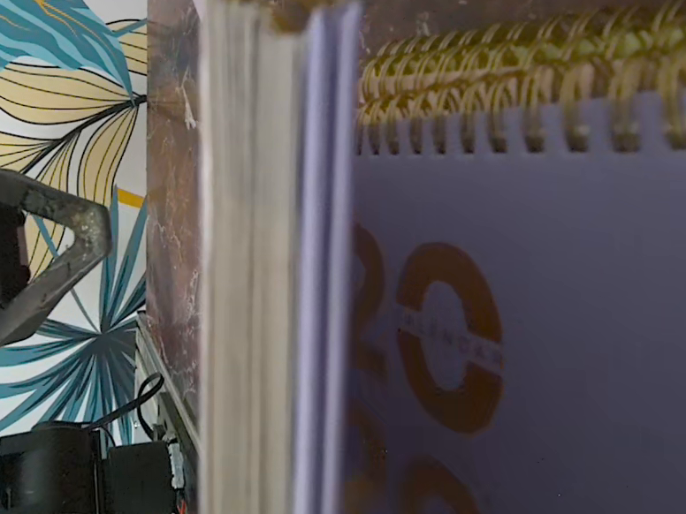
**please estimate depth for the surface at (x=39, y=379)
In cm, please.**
74.7 centimeters.

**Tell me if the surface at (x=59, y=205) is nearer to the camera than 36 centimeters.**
Yes.

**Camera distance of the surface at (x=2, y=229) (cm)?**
20.8 centimeters.

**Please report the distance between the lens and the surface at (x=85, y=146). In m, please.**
0.713 meters.

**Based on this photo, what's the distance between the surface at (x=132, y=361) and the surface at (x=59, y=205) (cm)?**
64.9 centimeters.

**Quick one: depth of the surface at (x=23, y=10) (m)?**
0.651 meters.

